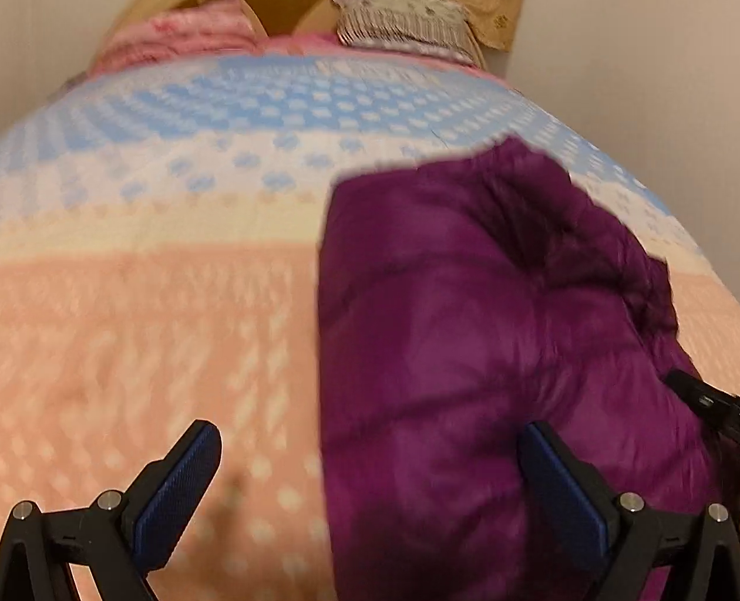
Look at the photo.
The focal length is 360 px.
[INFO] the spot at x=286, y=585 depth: 0.11 m
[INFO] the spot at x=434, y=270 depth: 0.13 m
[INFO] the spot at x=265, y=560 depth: 0.12 m
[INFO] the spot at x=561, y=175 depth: 0.16 m
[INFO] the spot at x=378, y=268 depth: 0.14 m
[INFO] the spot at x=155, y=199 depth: 0.28 m
